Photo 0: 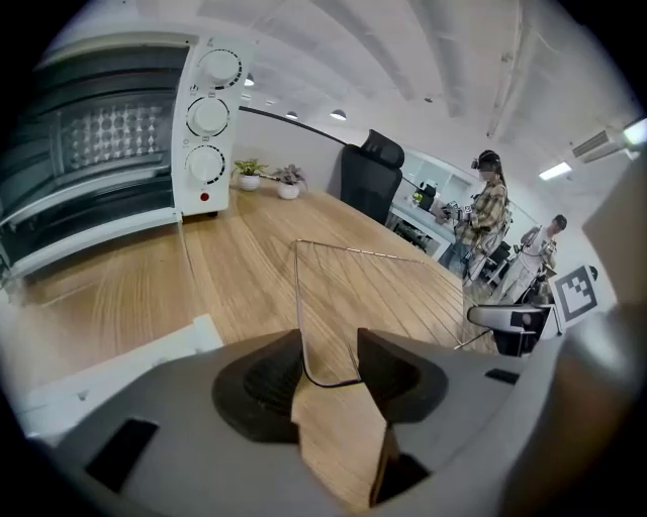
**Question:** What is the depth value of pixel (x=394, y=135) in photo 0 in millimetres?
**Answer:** 3869 mm

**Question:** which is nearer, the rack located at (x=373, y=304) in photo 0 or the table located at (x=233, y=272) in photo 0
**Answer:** the table

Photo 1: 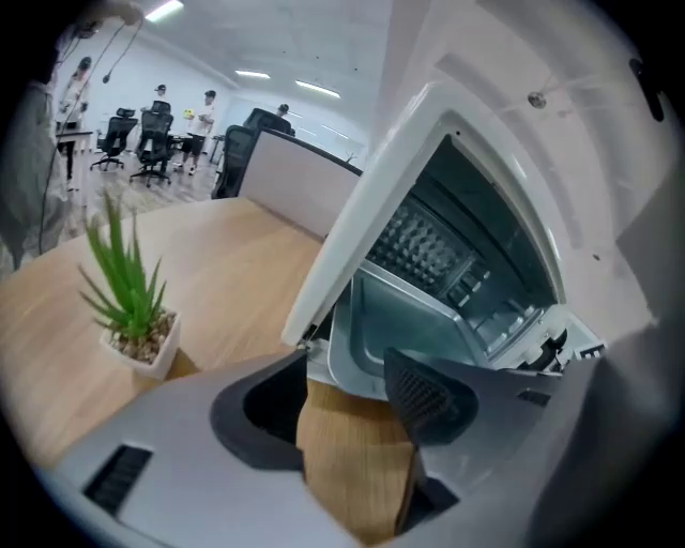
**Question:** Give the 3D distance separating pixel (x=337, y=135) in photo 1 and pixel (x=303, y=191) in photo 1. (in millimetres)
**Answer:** 4859 mm

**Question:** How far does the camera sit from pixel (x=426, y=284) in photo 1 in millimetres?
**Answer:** 405 mm

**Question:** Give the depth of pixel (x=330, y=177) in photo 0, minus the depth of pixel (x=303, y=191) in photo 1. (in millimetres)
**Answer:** 368 mm

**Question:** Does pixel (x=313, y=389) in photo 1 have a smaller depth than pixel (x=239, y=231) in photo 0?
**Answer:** yes

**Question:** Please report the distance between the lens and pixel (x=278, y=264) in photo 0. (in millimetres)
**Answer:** 191 mm

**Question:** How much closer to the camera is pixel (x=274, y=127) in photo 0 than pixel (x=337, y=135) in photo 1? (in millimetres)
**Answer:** 3270 mm

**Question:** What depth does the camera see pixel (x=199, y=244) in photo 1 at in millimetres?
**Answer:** 211 mm

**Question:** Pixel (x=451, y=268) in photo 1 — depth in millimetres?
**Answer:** 384 mm

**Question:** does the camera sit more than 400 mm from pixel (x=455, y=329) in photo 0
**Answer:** no

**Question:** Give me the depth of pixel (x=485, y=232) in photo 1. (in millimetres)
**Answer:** 159 mm

